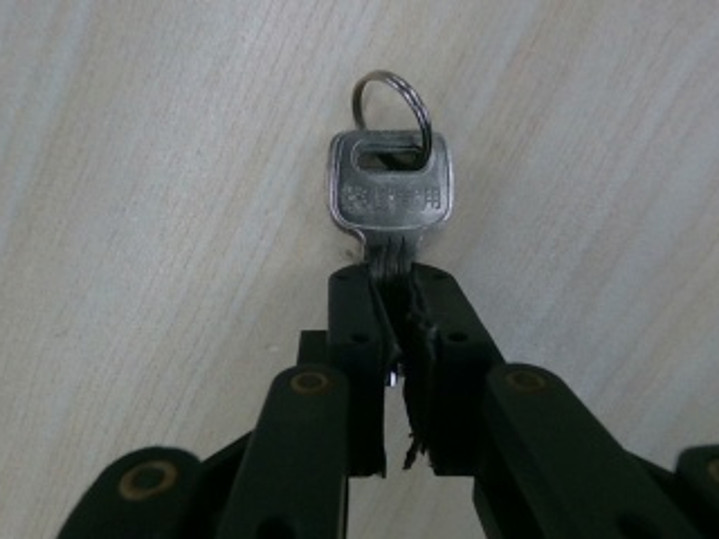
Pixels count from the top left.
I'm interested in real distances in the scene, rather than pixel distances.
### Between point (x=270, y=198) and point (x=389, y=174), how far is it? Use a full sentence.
Between point (x=389, y=174) and point (x=270, y=198), the distance is 0.033 m.

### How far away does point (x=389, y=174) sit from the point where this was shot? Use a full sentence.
Looking through the camera, point (x=389, y=174) is about 0.084 m away.

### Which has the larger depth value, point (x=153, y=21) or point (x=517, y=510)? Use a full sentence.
Of point (x=153, y=21) and point (x=517, y=510), the one sitting further away is point (x=153, y=21).

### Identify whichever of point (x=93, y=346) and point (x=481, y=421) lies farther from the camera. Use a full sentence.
Of point (x=93, y=346) and point (x=481, y=421), the one with the larger depth is point (x=93, y=346).

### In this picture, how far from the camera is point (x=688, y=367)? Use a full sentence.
Point (x=688, y=367) sits 0.117 m from the camera.

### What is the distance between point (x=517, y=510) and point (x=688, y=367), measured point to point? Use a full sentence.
In the real scene, point (x=517, y=510) and point (x=688, y=367) are separated by 0.080 m, point to point.

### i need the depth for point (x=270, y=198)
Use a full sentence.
From the lens, point (x=270, y=198) is about 0.106 m away.

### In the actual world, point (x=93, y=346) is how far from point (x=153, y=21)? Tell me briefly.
Straight-line distance, point (x=93, y=346) to point (x=153, y=21): 0.073 m.

